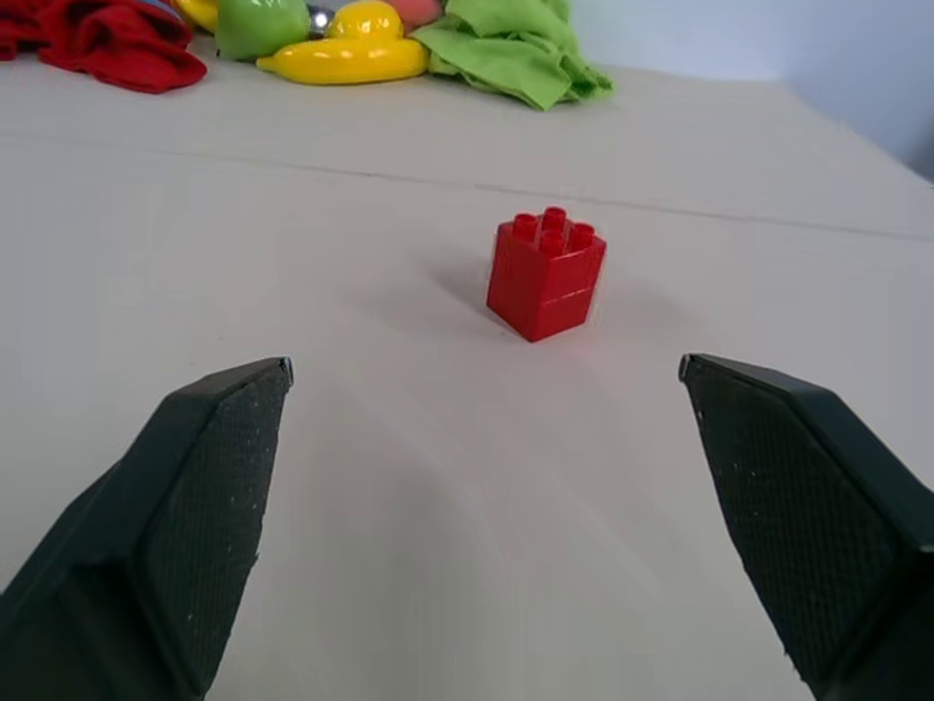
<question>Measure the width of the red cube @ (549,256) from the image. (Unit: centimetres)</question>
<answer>Around 4.0 centimetres across.</answer>
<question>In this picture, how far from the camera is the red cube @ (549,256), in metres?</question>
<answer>The camera is 0.200 metres from the red cube @ (549,256).</answer>
